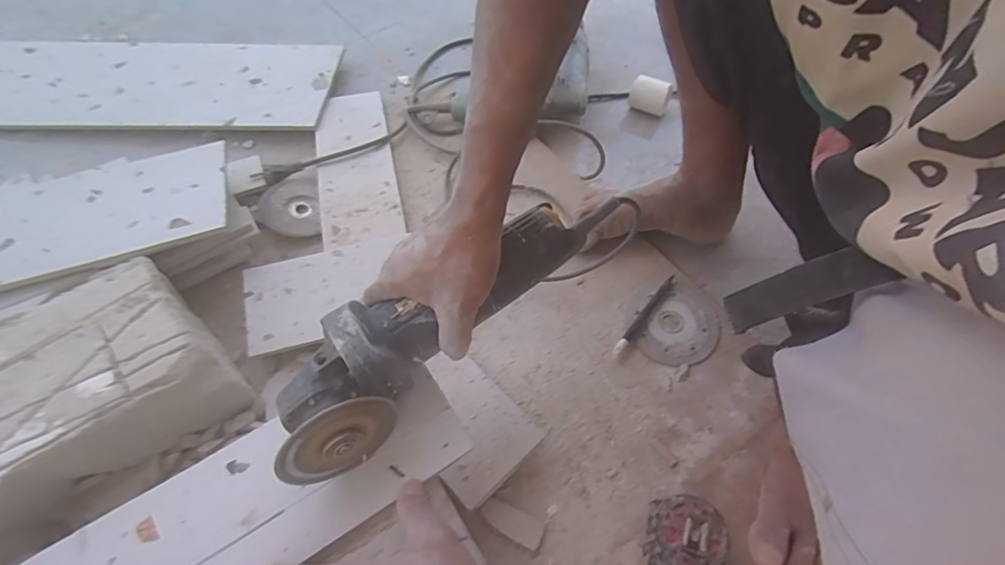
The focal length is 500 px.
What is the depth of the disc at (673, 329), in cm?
56.8
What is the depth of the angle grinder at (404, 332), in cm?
39.2
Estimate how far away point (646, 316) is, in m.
0.558
